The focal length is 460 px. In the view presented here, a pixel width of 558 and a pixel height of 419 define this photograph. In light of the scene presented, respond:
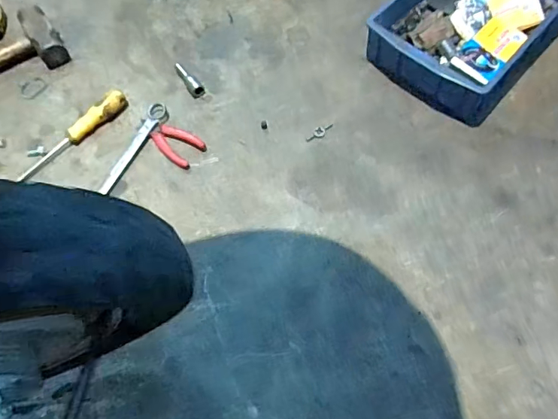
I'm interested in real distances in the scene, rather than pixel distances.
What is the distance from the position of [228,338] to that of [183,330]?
0.209 feet

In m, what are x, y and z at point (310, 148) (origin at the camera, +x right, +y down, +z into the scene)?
(0.055, -0.102, 0.769)

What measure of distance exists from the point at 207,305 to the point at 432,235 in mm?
350

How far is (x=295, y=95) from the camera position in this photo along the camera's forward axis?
0.82 metres

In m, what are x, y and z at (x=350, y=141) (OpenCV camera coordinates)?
(0.121, -0.116, 0.772)

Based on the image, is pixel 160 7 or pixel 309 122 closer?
pixel 309 122

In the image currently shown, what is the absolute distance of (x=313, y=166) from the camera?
75.3 cm

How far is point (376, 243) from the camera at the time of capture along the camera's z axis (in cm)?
67.7

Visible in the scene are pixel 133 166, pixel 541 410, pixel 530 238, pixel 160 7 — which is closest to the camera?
pixel 541 410

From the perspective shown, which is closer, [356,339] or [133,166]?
[356,339]

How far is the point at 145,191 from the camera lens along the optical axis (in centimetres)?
74.1

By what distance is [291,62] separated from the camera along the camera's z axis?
33.58 inches

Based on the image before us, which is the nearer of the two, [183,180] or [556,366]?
[556,366]

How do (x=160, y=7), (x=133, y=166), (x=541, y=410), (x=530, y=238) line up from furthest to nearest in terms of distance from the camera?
1. (x=160, y=7)
2. (x=133, y=166)
3. (x=530, y=238)
4. (x=541, y=410)

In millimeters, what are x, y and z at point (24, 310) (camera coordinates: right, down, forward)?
(-145, 58, 273)

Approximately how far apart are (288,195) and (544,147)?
0.45 meters

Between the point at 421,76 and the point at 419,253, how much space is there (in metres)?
0.31

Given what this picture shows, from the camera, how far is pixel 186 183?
0.75 meters

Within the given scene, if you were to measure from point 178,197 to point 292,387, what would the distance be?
0.34 metres

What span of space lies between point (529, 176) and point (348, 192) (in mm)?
303

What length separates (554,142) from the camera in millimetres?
771

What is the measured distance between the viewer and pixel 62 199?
299 mm

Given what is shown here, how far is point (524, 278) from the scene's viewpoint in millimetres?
651
